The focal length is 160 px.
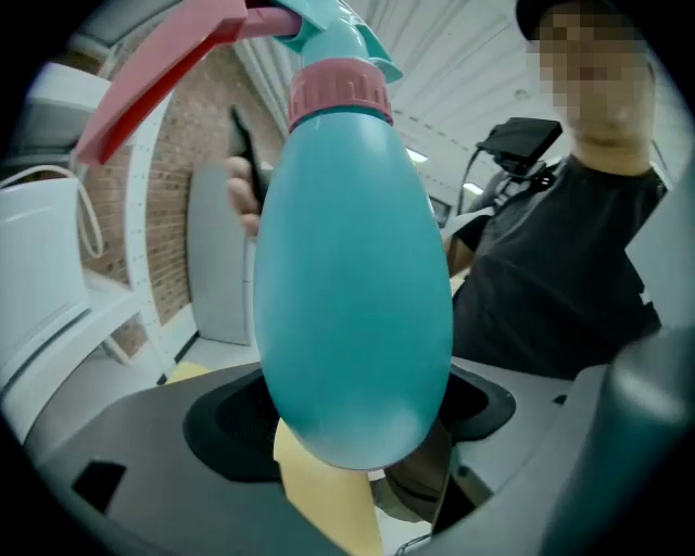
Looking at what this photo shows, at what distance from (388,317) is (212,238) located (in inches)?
55.99

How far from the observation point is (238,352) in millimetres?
1247

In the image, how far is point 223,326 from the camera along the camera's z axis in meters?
1.220

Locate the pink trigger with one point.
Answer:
(163,81)

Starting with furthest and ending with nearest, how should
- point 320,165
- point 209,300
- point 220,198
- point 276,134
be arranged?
point 276,134 > point 209,300 > point 220,198 > point 320,165

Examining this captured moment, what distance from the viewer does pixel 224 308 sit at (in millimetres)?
1170

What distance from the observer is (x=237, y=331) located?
1.260 metres

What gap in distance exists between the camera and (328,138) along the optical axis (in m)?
0.047

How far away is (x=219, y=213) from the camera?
92.2cm

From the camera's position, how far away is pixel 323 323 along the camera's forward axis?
5.0 centimetres

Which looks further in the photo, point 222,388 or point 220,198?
point 220,198

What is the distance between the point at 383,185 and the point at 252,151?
0.431 ft

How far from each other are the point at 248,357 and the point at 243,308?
45.9cm

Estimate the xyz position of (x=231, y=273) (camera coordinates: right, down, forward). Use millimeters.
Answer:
(-933, -41, 1092)

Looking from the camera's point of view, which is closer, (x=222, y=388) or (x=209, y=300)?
(x=222, y=388)

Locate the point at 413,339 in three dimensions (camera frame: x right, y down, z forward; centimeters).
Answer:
(2.0, 2.1, 5.2)

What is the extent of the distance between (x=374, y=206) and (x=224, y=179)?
1.363 metres

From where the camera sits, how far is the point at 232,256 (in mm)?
1053
